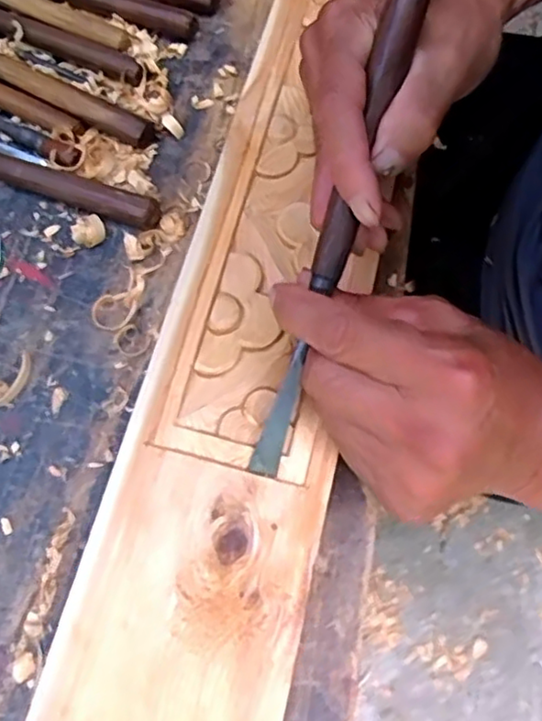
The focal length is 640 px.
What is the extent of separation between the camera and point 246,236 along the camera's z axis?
0.331 meters

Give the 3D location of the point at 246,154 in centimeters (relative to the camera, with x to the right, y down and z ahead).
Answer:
(-1.4, -11.5, 34.3)

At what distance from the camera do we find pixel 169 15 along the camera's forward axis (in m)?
0.389

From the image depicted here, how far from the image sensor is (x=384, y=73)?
0.253 metres

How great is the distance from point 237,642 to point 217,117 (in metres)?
0.280

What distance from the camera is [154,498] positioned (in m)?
0.301

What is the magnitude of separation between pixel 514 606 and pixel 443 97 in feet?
2.096

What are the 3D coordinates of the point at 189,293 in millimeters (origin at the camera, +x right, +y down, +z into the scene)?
(-41, -35, 324)

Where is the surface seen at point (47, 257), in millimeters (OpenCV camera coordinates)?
(-128, -61, 369)

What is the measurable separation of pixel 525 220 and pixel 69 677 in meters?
0.342

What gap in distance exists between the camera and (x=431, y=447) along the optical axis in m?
0.250

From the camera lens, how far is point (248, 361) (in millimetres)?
315

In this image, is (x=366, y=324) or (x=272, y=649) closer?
(x=366, y=324)

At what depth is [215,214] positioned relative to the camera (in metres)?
0.335

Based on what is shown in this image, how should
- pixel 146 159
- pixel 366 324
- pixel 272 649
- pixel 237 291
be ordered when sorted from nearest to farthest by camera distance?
1. pixel 366 324
2. pixel 272 649
3. pixel 237 291
4. pixel 146 159

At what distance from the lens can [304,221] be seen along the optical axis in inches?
13.04

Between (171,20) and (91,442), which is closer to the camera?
(91,442)

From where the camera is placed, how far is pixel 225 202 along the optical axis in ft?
1.104

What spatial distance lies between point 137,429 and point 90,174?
0.159m

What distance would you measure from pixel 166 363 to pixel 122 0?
25.7 cm

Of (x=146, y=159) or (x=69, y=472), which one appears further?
(x=146, y=159)

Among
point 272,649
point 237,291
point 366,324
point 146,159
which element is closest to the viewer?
point 366,324

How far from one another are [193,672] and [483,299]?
293mm
